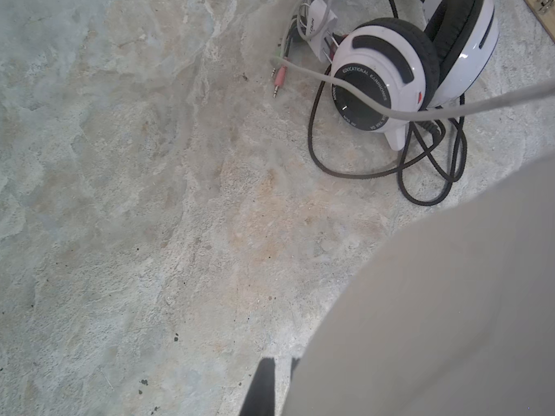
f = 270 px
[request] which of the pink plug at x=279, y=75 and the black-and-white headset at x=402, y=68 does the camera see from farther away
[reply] pink plug
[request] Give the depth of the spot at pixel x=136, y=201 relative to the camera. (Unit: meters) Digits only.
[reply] 0.294
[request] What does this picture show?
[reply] A white and black pair of headphones with a dark cable lies on a rough grey surface, with a large, blurry pale shape close to the camera at the lower right.
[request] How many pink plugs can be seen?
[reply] One
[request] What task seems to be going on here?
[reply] Unclear, possibly handling the headphones
